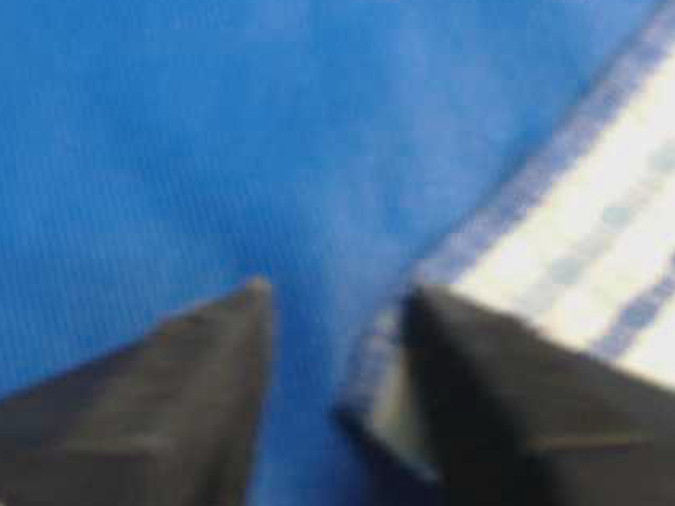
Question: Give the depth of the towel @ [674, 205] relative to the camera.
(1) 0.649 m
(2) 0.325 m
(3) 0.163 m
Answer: 3

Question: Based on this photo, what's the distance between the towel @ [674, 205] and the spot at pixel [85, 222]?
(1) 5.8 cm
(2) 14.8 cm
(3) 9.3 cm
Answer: 3

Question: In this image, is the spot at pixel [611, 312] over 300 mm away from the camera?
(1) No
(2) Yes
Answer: 1

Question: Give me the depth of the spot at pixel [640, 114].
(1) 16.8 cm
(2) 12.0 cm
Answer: 1

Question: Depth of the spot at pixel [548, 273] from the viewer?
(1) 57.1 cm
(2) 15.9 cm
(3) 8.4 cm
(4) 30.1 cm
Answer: 2

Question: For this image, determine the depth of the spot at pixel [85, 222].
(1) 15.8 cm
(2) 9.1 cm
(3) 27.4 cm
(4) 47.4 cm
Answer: 1

